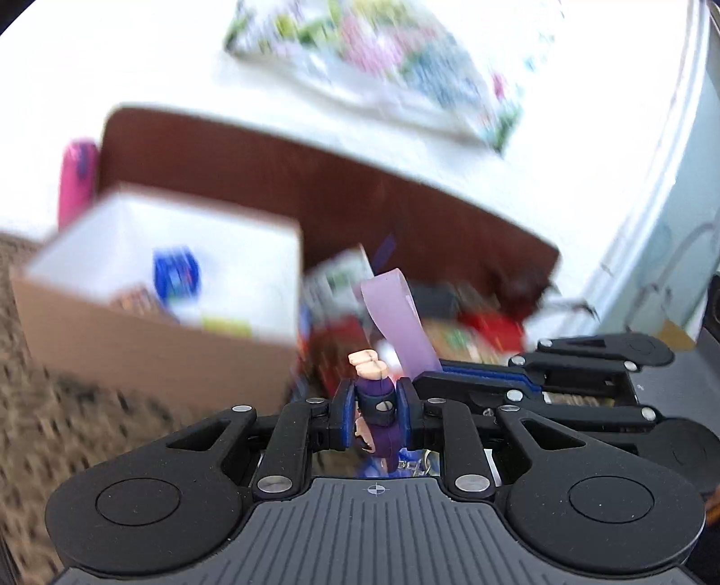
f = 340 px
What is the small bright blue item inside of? The small bright blue item is inside the open cardboard box with the white interior.
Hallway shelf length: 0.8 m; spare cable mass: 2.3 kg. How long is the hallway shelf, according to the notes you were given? The hallway shelf is 0.8 m long.
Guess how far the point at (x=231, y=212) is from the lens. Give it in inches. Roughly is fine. 18
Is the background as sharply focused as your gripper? No, your gripper is sharp while the background is blurry.
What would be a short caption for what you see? Gripper holding a small purple item near clutter
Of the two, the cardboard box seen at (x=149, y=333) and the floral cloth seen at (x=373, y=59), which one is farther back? floral cloth
